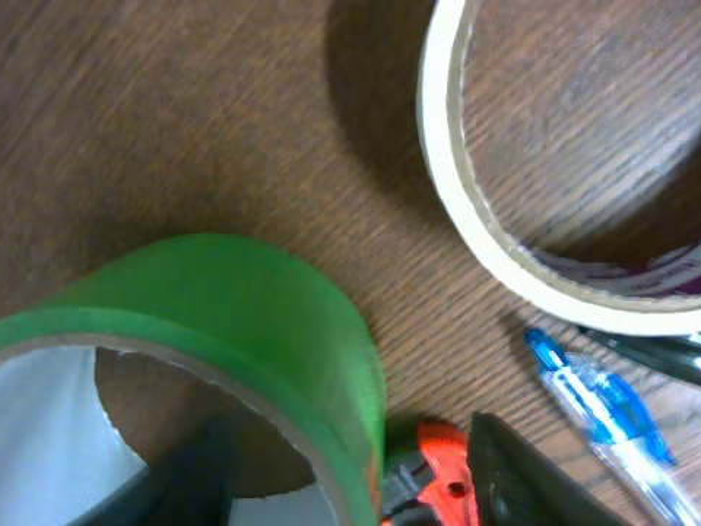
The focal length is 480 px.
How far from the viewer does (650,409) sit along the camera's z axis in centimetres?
12.2

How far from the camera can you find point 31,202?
0.121m

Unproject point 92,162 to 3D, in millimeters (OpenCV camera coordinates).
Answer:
(-64, -25, 117)

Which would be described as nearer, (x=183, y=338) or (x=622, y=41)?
(x=183, y=338)

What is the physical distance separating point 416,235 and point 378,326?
26 mm

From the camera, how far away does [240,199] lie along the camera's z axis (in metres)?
0.116

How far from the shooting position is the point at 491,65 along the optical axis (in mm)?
102

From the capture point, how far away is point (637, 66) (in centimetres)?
9.9

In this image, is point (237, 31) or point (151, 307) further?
point (237, 31)

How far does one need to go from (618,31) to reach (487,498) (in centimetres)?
9.7

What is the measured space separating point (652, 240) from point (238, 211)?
0.098 m

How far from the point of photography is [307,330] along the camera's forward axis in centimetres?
9.0

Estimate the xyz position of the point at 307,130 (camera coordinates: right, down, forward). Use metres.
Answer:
(-0.010, -0.031, 0.110)

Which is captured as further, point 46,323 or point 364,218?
point 364,218

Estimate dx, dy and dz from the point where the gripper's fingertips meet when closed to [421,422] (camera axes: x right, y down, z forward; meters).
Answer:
(0.019, 0.009, 0.034)

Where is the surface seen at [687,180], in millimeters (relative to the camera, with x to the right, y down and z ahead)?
(76, -19, 105)

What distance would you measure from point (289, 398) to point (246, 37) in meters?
0.079

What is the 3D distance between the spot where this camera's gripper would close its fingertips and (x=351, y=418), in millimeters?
13

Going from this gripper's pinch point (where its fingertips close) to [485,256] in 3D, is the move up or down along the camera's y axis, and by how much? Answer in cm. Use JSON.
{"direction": "up", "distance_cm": 3.6}

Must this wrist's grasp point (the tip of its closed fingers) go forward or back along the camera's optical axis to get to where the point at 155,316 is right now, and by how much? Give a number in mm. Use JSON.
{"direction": "back", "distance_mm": 23}

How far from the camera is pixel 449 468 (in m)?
0.123

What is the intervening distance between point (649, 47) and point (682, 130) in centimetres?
2.0

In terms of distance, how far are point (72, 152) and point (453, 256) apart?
0.318 feet

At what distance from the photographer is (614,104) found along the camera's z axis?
0.102 meters

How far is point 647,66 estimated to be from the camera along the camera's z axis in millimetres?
99
